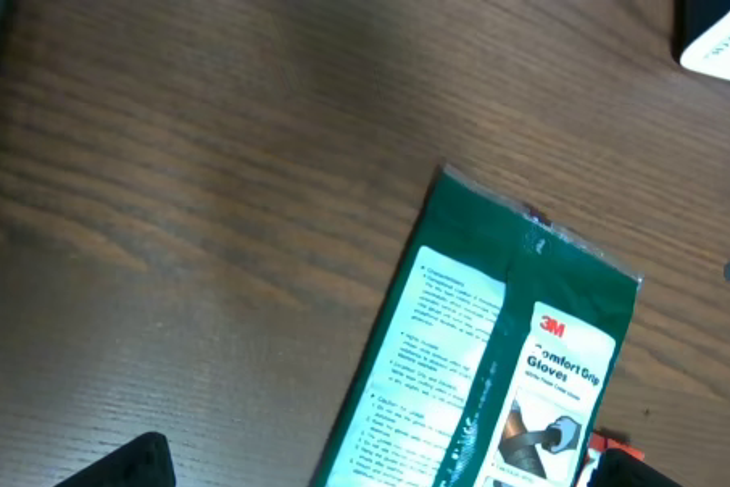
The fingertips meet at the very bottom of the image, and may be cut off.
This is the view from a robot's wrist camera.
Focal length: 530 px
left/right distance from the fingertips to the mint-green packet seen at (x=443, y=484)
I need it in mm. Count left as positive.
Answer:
-33
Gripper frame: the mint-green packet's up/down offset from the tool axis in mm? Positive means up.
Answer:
-126
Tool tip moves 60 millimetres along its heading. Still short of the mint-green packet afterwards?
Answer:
yes
